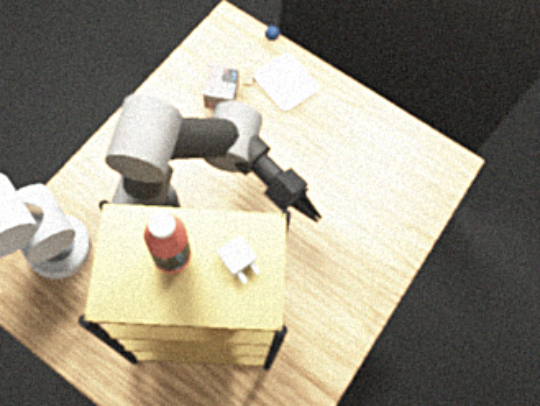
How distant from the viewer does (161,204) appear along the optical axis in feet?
4.028

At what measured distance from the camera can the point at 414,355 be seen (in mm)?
2171

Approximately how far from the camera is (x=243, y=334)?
3.206 ft

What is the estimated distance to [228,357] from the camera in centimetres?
124.1

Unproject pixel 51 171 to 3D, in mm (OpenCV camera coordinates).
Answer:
(-830, -120, 2342)

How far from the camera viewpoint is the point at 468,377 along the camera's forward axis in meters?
2.155

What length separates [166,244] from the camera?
76.2 cm

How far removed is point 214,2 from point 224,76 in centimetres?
138.9

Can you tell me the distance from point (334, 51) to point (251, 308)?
4.454ft

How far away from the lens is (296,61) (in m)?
1.493

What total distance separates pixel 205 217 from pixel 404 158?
68.9 centimetres

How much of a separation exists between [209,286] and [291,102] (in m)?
0.718

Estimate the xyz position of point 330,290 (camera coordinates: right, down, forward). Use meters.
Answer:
(0.129, 0.183, 1.315)

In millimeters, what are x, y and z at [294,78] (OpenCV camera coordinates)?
(60, -308, 1491)

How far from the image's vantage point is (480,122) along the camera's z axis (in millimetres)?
1853

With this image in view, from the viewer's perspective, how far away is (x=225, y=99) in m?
1.396
